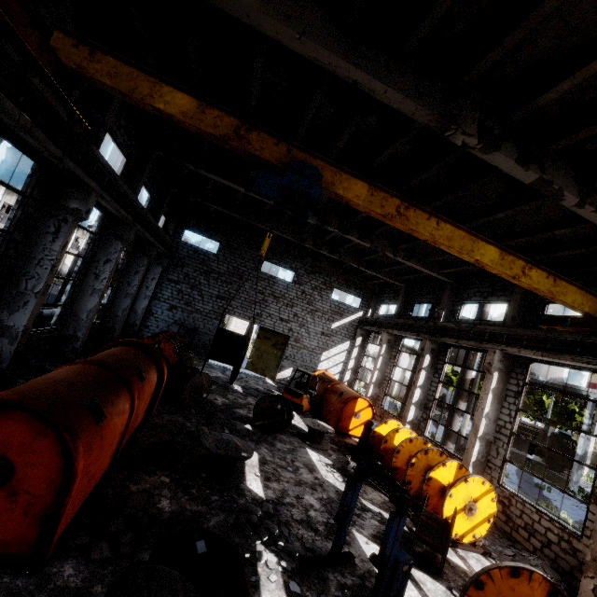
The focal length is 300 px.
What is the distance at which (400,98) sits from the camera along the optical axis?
21.9 ft

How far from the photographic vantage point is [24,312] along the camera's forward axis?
8.58m

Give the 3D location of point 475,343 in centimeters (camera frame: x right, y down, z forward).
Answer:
(817, 209, 1379)

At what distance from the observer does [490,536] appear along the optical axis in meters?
10.2

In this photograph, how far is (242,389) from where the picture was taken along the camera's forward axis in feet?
60.0

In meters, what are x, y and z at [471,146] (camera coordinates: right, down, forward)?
(4.25, -3.73, 7.34)

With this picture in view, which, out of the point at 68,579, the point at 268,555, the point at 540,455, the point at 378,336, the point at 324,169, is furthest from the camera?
the point at 378,336

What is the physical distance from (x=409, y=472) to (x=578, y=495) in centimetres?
2275

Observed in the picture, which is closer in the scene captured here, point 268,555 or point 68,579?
point 68,579

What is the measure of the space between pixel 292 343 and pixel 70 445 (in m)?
20.3

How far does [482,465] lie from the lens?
40.5 feet

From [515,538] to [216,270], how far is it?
70.9ft

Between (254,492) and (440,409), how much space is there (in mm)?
49913

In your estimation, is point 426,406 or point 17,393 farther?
point 426,406

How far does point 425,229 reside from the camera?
328 inches

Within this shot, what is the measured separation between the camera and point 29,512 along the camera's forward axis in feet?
14.3

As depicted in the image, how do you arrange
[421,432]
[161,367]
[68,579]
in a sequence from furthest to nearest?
[421,432] → [161,367] → [68,579]

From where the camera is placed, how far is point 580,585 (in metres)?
8.09

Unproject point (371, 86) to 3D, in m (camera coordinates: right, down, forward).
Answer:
(1.63, -4.72, 6.64)

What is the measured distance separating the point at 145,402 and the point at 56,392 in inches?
178

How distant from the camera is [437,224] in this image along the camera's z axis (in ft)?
27.7

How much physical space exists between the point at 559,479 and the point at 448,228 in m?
29.8

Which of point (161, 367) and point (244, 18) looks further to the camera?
point (161, 367)
